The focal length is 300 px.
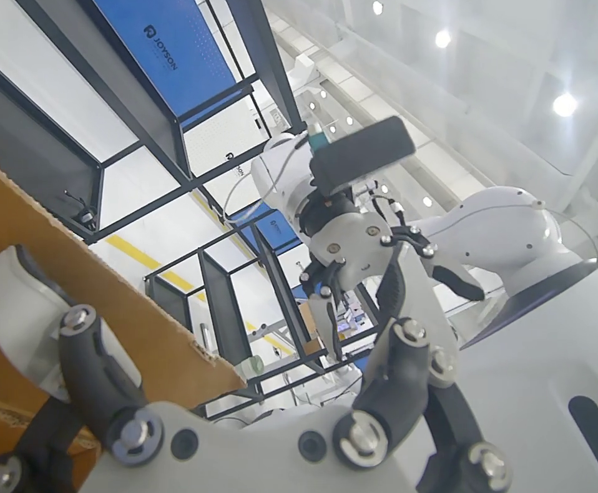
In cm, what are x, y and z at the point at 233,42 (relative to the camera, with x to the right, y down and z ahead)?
(-57.6, -183.9, 253.0)

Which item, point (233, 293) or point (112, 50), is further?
point (233, 293)

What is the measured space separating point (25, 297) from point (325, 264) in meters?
0.23

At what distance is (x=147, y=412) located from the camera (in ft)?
0.19

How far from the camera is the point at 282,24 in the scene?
18.408 ft

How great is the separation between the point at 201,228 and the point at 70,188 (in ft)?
7.17

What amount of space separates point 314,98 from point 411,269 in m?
6.30

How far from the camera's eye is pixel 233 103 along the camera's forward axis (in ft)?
9.23

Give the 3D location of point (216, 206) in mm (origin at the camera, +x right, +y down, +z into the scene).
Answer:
(-1022, -499, 3613)

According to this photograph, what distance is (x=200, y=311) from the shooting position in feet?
6.86

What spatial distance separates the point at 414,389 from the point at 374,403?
1.1 cm

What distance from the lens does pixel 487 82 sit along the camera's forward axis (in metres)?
4.71

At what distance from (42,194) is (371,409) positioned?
953 mm

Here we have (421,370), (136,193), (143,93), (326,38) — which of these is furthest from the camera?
(326,38)

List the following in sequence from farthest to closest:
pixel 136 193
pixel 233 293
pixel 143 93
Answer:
pixel 136 193
pixel 233 293
pixel 143 93

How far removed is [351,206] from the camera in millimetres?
302

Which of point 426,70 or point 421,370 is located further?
point 426,70

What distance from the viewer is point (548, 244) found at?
407mm

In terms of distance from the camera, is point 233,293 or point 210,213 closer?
point 233,293

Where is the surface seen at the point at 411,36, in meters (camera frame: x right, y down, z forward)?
(1.934, -3.576, 5.154)

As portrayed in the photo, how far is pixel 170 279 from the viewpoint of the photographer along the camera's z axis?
195.1 cm

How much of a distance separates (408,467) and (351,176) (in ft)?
1.14

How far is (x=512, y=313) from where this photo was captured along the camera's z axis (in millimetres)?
394
